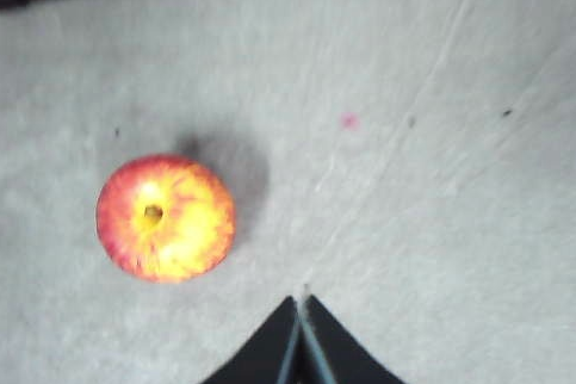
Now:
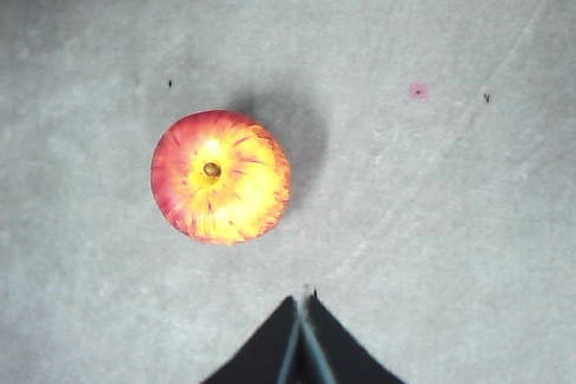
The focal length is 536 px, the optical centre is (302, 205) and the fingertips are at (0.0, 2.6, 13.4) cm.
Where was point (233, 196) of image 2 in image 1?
[174, 235]
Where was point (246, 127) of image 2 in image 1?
[183, 167]
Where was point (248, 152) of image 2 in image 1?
[186, 191]
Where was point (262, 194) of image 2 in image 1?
[204, 230]
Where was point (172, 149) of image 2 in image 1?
[114, 195]
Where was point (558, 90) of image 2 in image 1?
[475, 109]
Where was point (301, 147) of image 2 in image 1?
[244, 182]
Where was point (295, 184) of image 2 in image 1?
[242, 217]
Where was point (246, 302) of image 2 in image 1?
[204, 336]
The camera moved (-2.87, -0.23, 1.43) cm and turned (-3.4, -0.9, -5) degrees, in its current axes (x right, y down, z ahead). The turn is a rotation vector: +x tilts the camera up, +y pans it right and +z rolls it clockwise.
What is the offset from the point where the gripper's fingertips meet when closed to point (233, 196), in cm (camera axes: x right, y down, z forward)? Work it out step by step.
Same point in image 1: (174, 235)
Lens distortion: small
Corrected for the turn = (174, 235) rotated by (3.4, 0.9, 5) degrees = (182, 192)
Disparity in x = 182 - 233 = -51 px
Pixels from centre = 182 - 302 = -120 px
Depth = (focal length · move right - pixels from centre · move ahead) / disparity = (536 · (-2.87) - (-120) · 1.43) / (-51) = (-1538.32 - (-171.6)) / (-51) = -1366.72 / (-51) = 26.8 cm
Right of the camera = (x - centre x) · depth / focal length = (233 - 302) · 26.8 / 536 = -3.5 cm
Down from the camera = (y - centre y) · depth / focal length = (196 - 205) · 26.8 / 536 = -0.5 cm
Offset = (right, down, depth) - fingertips = (-3.5, -0.5, 26.8) - (0.0, 2.6, 13.4) = (-3.5, -3.1, 13.4) cm
Between the fingers? no
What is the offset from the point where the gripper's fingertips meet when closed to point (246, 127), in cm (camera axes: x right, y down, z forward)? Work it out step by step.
Same point in image 1: (183, 167)
Lens distortion: small
Corrected for the turn = (183, 167) rotated by (3.4, 0.9, 5) degrees = (196, 125)
Disparity in x = 196 - 246 = -50 px
Pixels from centre = 196 - 302 = -106 px
Depth = (focal length · move right - pixels from centre · move ahead) / disparity = (536 · (-2.87) - (-106) · 1.43) / (-50) = (-1538.32 - (-151.58)) / (-50) = -1386.74 / (-50) = 27.7 cm
Right of the camera = (x - centre x) · depth / focal length = (246 - 302) · 27.7 / 536 = -2.9 cm
Down from the camera = (y - centre y) · depth / focal length = (127 - 205) · 27.7 / 536 = -4.0 cm
Offset = (right, down, depth) - fingertips = (-2.9, -4.0, 27.7) - (0.0, 2.6, 13.4) = (-2.9, -6.6, 14.3) cm
Between the fingers? no
